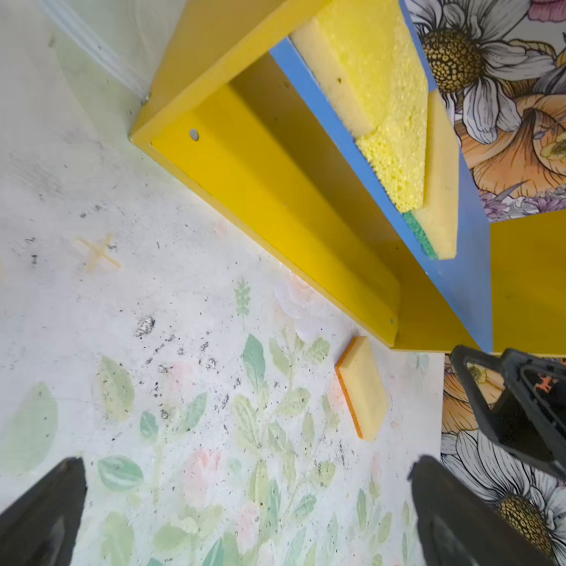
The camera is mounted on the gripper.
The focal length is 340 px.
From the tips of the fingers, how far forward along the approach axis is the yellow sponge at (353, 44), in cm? ~14.0 centimeters
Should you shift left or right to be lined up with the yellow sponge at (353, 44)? right
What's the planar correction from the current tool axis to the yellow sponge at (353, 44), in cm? right: 5.4 centimeters and up: 11.4 centimeters
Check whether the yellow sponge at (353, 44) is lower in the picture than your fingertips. no
